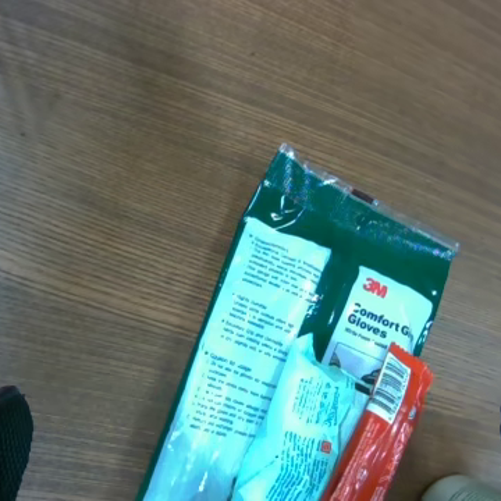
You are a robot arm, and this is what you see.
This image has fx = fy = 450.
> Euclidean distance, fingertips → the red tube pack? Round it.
15 cm.
